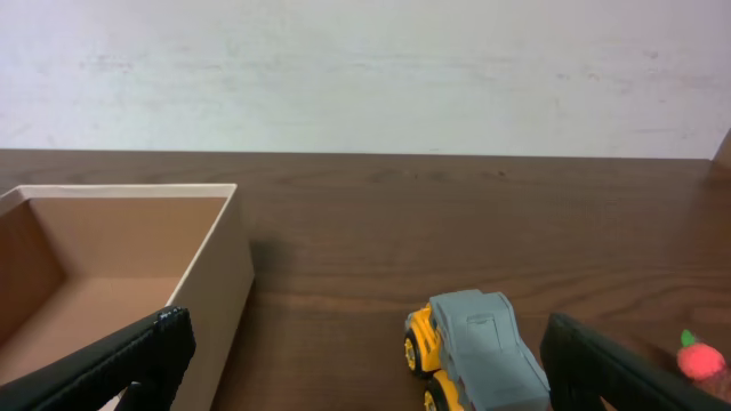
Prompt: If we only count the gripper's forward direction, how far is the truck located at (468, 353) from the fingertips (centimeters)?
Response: 8.3 cm.

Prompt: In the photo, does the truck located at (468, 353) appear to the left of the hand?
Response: No.

